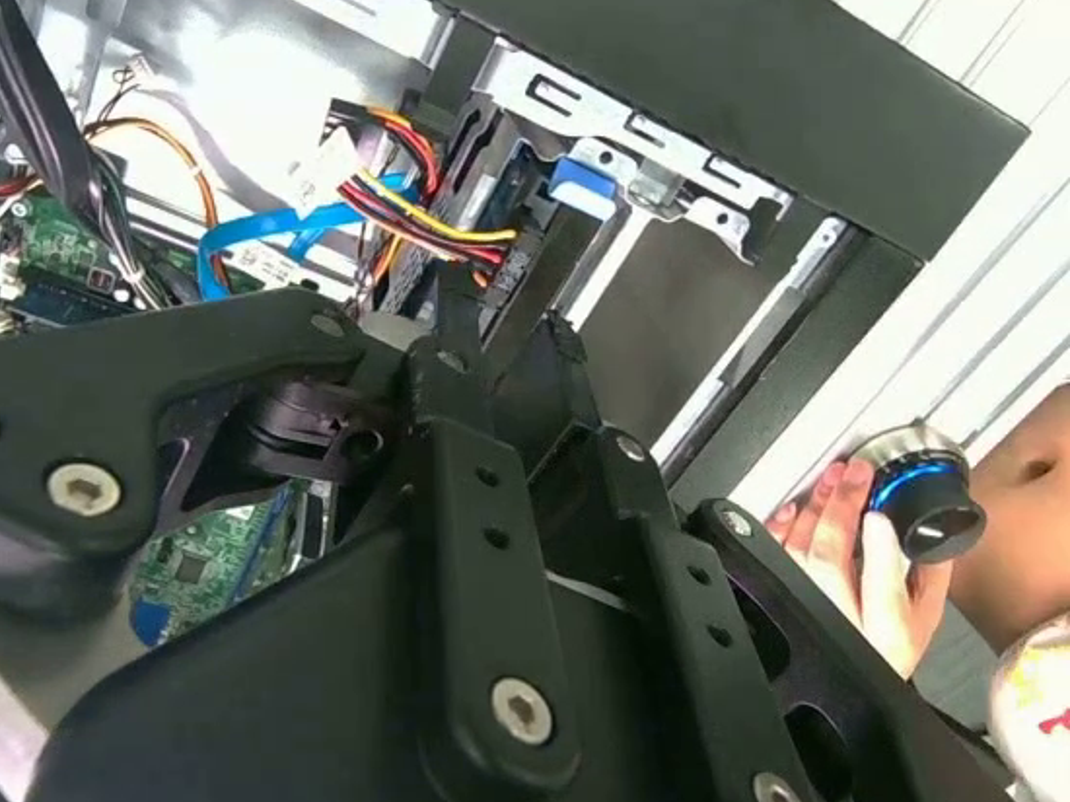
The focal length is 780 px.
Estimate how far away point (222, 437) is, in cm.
10.3
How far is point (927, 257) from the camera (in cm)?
18.8
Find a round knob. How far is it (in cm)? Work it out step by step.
Pixel: (921, 491)
Edge pixels: (898, 428), (943, 559)
Size in the image = √((943 - 898)² + (559 - 428)²) = 139 px
Real size ≈ 7.5 cm
Depth = focal length × real size / size in the image = 780 × 7.5 / 139 = 42.1 cm
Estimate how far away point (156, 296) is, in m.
0.283
